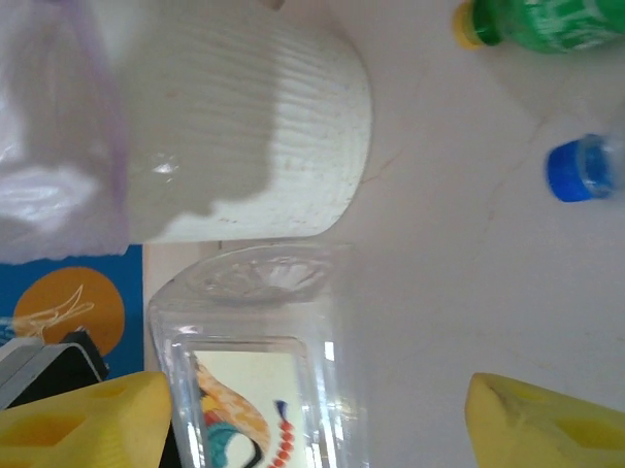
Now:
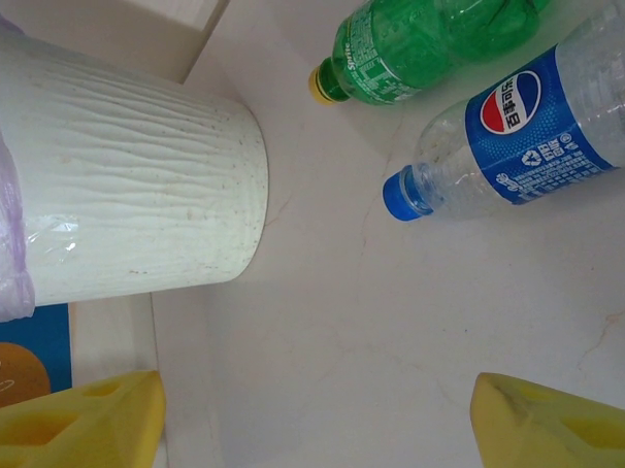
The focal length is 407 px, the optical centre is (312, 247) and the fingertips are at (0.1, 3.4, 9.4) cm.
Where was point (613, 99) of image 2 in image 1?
out of view
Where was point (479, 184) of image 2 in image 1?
out of view
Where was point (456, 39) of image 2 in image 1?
out of view
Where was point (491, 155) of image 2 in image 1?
out of view
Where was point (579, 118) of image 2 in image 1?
out of view
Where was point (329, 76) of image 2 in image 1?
[482, 13]
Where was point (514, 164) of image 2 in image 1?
out of view
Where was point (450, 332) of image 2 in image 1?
[596, 336]
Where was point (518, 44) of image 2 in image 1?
out of view
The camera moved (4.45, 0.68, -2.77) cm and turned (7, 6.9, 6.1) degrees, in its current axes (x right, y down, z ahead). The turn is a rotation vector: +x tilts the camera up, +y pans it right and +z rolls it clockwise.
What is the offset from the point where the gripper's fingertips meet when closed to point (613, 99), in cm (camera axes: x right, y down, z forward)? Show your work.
Same point in image 1: out of view, so can't triangulate
Depth by eye ≈ 13.9 cm
Right of the camera = (x - centre x) · depth / focal length = (613 - 312) · 13.9 / 407 = 10.3 cm
Down from the camera = (y - centre y) · depth / focal length = (99 - 247) · 13.9 / 407 = -5.1 cm
Offset = (right, down, depth) - fingertips = (10.3, -5.1, 13.9) - (0.1, 3.4, 9.4) = (10.2, -8.5, 4.5) cm
Between the fingers? no
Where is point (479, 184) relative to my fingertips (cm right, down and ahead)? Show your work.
Same point in image 1: out of view, so can't triangulate
Depth by eye ≈ 18.4 cm
Right of the camera = (x - centre x) · depth / focal length = (479 - 312) · 18.4 / 407 = 7.5 cm
Down from the camera = (y - centre y) · depth / focal length = (184 - 247) · 18.4 / 407 = -2.8 cm
Offset = (right, down, depth) - fingertips = (7.5, -2.8, 18.4) - (0.1, 3.4, 9.4) = (7.4, -6.2, 9.0) cm
Between the fingers? no
